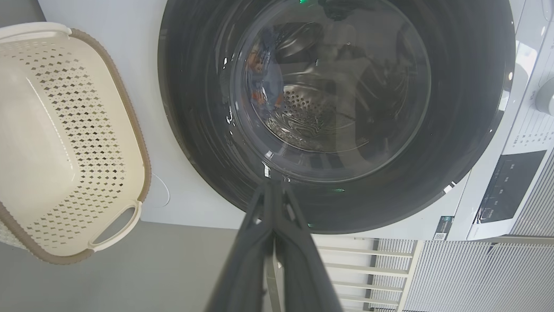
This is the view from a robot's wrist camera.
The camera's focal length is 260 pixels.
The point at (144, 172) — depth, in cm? Approximately 46.7 cm.
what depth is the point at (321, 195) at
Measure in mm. Approximately 436 mm.
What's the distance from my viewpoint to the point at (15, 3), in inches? Approximately 14.3 in.
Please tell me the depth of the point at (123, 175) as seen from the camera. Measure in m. Approximately 0.470 m.
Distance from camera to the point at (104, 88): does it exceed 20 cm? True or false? True.
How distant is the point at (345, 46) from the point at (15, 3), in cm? Approximately 50.2 cm.
